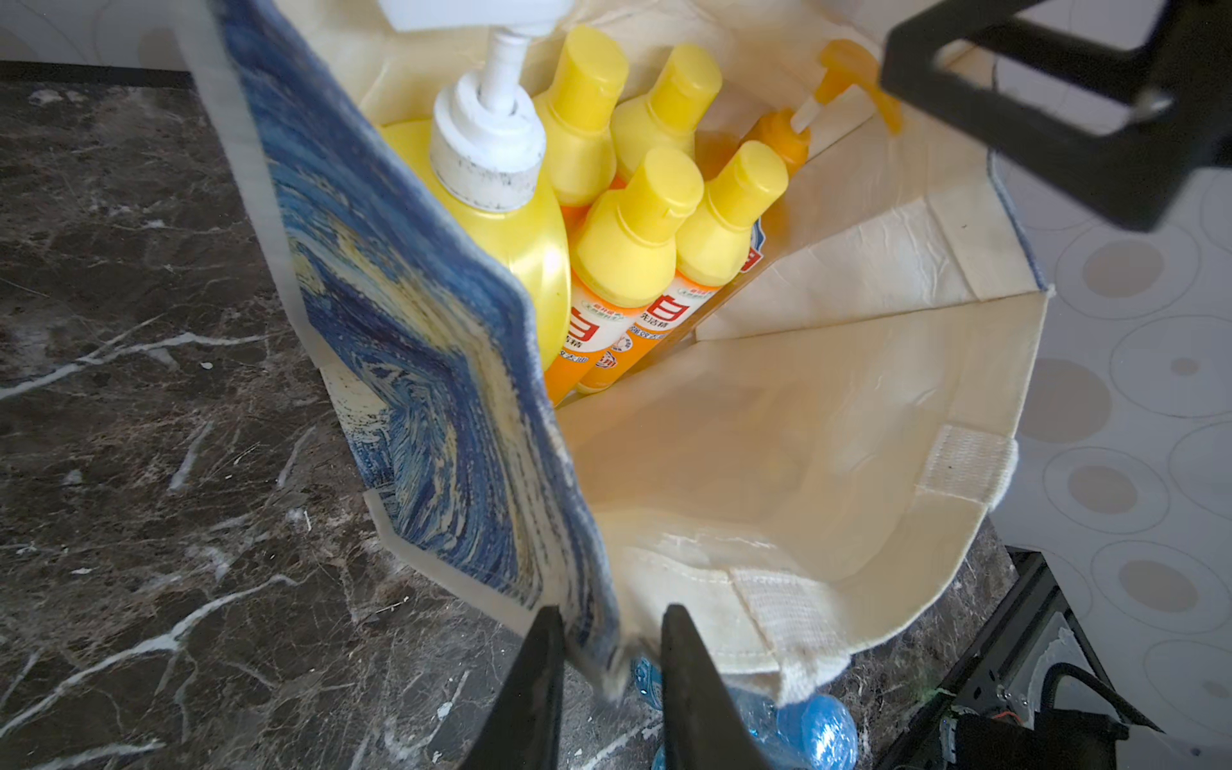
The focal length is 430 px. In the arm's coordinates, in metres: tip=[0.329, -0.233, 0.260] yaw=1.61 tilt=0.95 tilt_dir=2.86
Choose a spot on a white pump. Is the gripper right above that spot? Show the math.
White pump: pixel (489, 140)
Going straight down, the gripper lands at: (611, 628)
Gap right in the image ~ -0.039 m
Gap up in the image ~ 0.119 m
Image right, in the arm's axes = (cos(yaw), sin(yaw)) = (cos(1.61), sin(1.61)) = (-0.039, 0.999)
Image up, in the arm's axes = (-sin(yaw), cos(yaw)) = (-0.999, -0.039)
Move = gap right * image right + gap up * image up = -0.039 * (-0.039, 0.999) + 0.119 * (-0.999, -0.039) = (-0.117, -0.044) m
New position = tip + move = (0.329, -0.233) + (-0.117, -0.044) = (0.212, -0.277) m
Length of the move = sqrt((-0.117)**2 + (-0.044)**2) = 0.125 m
Lined up (within 0.02 m)? 0.125 >= 0.02, so no
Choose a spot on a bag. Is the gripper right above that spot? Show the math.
Bag: pixel (571, 517)
Going straight down, the gripper lands at: (611, 628)
Gap right in the image ~ -0.014 m
Gap up in the image ~ 0.021 m
Image right, in the arm's axes = (cos(yaw), sin(yaw)) = (cos(1.61), sin(1.61)) = (-0.039, 0.999)
Image up, in the arm's axes = (-sin(yaw), cos(yaw)) = (-0.999, -0.039)
Move = gap right * image right + gap up * image up = -0.014 * (-0.039, 0.999) + 0.021 * (-0.999, -0.039) = (-0.020, -0.015) m
New position = tip + move = (0.329, -0.233) + (-0.020, -0.015) = (0.309, -0.248) m
Length of the move = sqrt((-0.020)**2 + (-0.015)**2) = 0.025 m
Lined up (within 0.02 m)? 0.025 >= 0.02, so no
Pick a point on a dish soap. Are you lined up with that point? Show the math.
Dish soap: pixel (575, 105)
Going straight down, the gripper lands at: (611, 628)
Gap right in the image ~ -0.008 m
Gap up in the image ~ 0.176 m
Image right, in the arm's axes = (cos(yaw), sin(yaw)) = (cos(1.61), sin(1.61)) = (-0.039, 0.999)
Image up, in the arm's axes = (-sin(yaw), cos(yaw)) = (-0.999, -0.039)
Move = gap right * image right + gap up * image up = -0.008 * (-0.039, 0.999) + 0.176 * (-0.999, -0.039) = (-0.176, -0.015) m
New position = tip + move = (0.329, -0.233) + (-0.176, -0.015) = (0.153, -0.248) m
Length of the move = sqrt((-0.176)**2 + (-0.015)**2) = 0.177 m
Lined up (within 0.02 m)? 0.177 >= 0.02, so no
